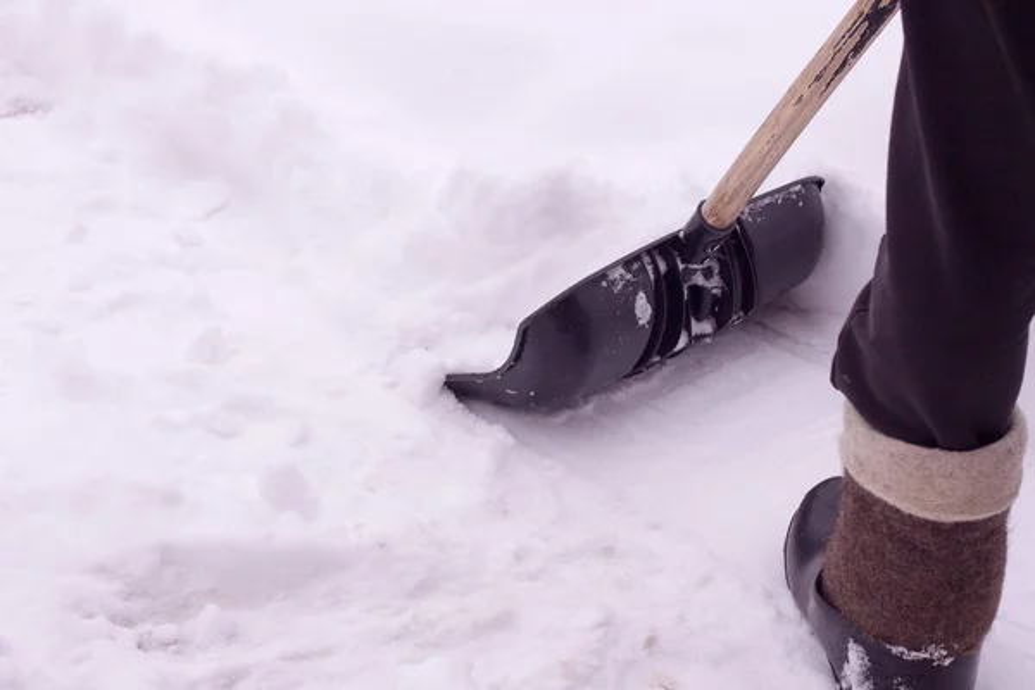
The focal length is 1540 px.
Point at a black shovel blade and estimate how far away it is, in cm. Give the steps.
Location: (656, 306)
Edges: (459, 395), (821, 216)
Size in pixels = sqrt((821 - 459)^2 + (395 - 216)^2) = 404 px
Physical size ≈ 43.9 cm
Distance from the camera = focal length * physical size / size in pixels = 1540 * 43.9 / 404 = 167.3 cm
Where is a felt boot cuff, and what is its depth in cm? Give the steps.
Location: (935, 471)
Edges: (842, 459), (1020, 483)
Size in pixels = sqrt((1020 - 842)^2 + (483 - 459)^2) = 180 px
Physical size ≈ 14.0 cm
Distance from the camera = focal length * physical size / size in pixels = 1540 * 14.0 / 180 = 119.8 cm
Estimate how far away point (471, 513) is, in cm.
149.6
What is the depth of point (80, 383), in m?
1.528
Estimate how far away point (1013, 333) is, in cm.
113.3
